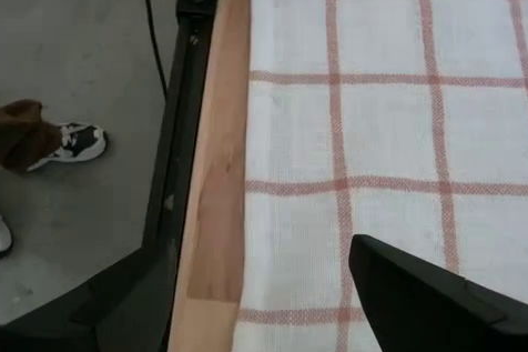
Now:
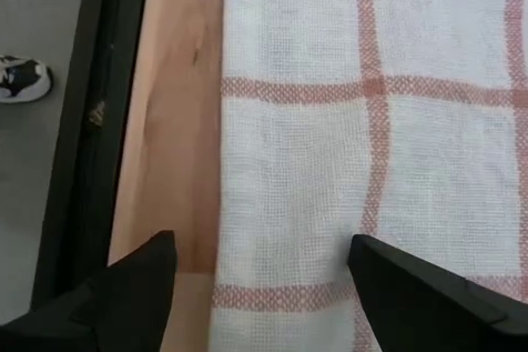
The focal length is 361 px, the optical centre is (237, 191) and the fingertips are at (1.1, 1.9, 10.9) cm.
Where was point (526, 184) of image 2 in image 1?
[449, 246]
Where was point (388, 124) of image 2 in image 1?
[350, 207]
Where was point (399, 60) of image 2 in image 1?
[358, 165]
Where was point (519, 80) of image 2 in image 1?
[443, 175]
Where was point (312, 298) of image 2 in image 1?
[302, 317]
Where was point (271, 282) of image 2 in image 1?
[276, 307]
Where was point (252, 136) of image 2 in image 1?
[264, 217]
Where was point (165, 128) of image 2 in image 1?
[210, 212]
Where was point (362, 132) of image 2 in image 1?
[333, 213]
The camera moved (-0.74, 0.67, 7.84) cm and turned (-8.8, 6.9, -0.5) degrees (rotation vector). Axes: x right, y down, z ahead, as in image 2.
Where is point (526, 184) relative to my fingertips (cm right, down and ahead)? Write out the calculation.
Match in image 1: (449, 246)
Lens distortion: small
Corrected for the turn = (449, 246) rotated by (8.8, -6.9, 0.5) degrees = (392, 190)
Parallax in x = 392 - 526 = -134 px
Pixels from centre = 392 - 237 = 155 px
Depth = (focal length × move right - pixels from centre × move ahead) / parallax = (361 × (-0.74) - 155 × 7.84) / (-134) = (-267.14 - 1215.2) / (-134) = -1482.34 / (-134) = 11.1 cm
Right of the camera = (x - centre x) × depth / focal length = (526 - 237) × 11.1 / 361 = 8.9 cm
Down from the camera = (y - centre y) × depth / focal length = (184 - 191) × 11.1 / 361 = -0.2 cm
From the fingertips = (right, down, depth) - fingertips = (8.9, -0.2, 11.1) - (1.1, 1.9, 10.9) = (7.8, -2.1, 0.2) cm
If I closed now, would that point be between the fingertips? no
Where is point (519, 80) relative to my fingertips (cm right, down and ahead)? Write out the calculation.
Match in image 1: (443, 175)
Lens distortion: small
Corrected for the turn = (443, 175) rotated by (8.8, -6.9, 0.5) degrees = (392, 123)
Parallax in x = 392 - 519 = -127 px
Pixels from centre = 392 - 237 = 155 px
Depth = (focal length × move right - pixels from centre × move ahead) / parallax = (361 × (-0.74) - 155 × 7.84) / (-127) = (-267.14 - 1215.2) / (-127) = -1482.34 / (-127) = 11.7 cm
Right of the camera ≈ 9.3 cm
Down from the camera ≈ -3.6 cm
From the fingertips = (right, down, depth) - fingertips = (9.3, -3.6, 11.7) - (1.1, 1.9, 10.9) = (8.2, -5.5, 0.8) cm
If I closed now, would that point be between the fingertips? no
